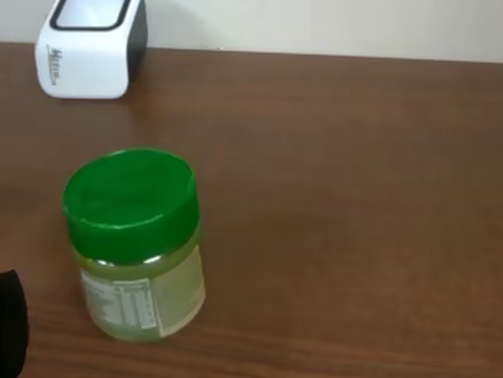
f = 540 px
How far is the jar at (132, 202) from me, looking through this camera? (in centimetres)
Answer:
25.7 centimetres
Not the length, the width: how wide is the jar at (132, 202)? (in centimetres)
Answer:
6.0 centimetres
Tell me the actual length of the jar at (132, 202). (in centimetres)
Answer:
9.9 centimetres
